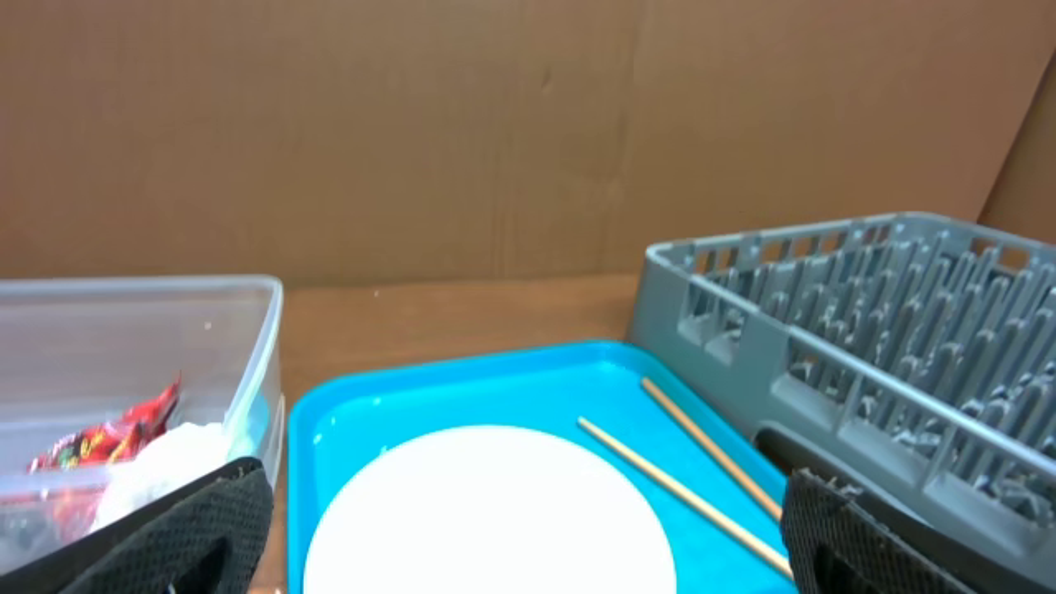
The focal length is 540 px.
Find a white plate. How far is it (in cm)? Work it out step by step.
Position in the image: (485, 510)
Endpoints: (327, 509), (650, 509)
Apparent size = 650 - 327 = 323 px
Real size ≈ 18.1 cm
Distance from the camera = focal length * real size / apparent size = 540 * 18.1 / 323 = 30.3 cm
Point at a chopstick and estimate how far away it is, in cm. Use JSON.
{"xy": [639, 462], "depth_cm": 36.8}
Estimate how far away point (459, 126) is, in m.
0.565
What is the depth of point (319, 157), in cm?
54.2
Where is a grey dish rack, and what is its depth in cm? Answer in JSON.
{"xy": [855, 330], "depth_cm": 55.2}
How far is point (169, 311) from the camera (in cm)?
34.8
